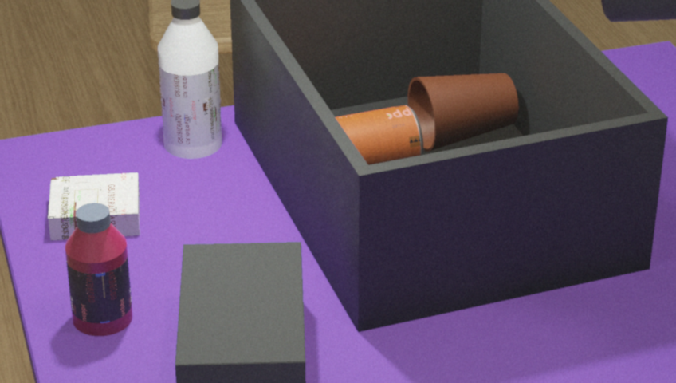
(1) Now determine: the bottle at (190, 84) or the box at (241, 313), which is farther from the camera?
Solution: The bottle
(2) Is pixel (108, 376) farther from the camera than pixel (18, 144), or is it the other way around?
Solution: Pixel (18, 144)
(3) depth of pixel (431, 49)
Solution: Around 190 cm
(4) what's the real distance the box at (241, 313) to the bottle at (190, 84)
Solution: Around 37 cm
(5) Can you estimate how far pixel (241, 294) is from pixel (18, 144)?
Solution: Around 46 cm
